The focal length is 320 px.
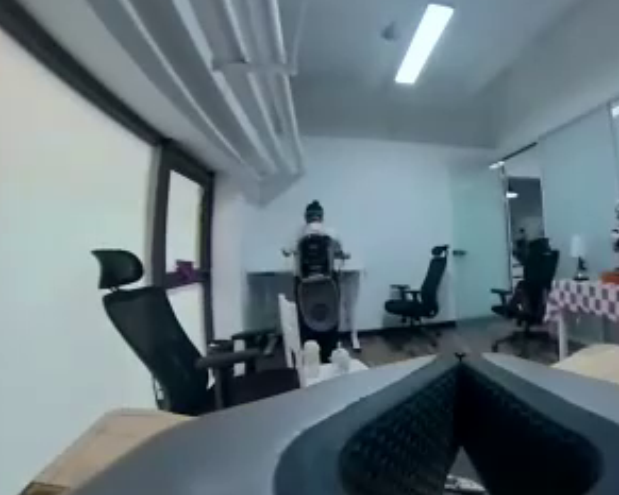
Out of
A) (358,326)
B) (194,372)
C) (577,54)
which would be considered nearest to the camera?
(194,372)

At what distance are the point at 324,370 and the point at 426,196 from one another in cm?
269.9

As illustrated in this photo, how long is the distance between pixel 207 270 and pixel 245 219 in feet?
2.120

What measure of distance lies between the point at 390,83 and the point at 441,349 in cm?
322.3

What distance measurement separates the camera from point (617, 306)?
1.382 metres

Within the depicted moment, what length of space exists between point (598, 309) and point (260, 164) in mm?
3260

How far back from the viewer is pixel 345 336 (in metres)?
3.687

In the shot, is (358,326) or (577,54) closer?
(577,54)

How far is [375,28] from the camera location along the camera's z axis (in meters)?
2.679

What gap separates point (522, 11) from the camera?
200.4cm

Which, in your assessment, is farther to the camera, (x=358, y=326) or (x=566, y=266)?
(x=358, y=326)

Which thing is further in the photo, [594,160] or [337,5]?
[337,5]

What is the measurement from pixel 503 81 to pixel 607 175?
2.181 meters

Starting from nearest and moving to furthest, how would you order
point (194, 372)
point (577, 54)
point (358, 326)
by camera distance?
point (194, 372) < point (577, 54) < point (358, 326)

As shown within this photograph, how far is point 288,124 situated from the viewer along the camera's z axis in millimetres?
2313

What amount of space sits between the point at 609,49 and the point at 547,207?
174.3cm

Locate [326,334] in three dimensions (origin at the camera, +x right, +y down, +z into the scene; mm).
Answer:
(122, 750, 2853)

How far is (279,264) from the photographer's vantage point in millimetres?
3716

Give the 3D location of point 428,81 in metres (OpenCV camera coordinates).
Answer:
(1.367, -2.101, 3.511)

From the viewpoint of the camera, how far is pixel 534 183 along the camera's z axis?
3.106 m

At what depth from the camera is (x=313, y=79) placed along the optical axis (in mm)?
3783

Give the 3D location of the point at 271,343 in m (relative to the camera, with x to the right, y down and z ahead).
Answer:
(-0.411, 0.962, 3.444)

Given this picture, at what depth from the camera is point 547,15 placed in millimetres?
1937
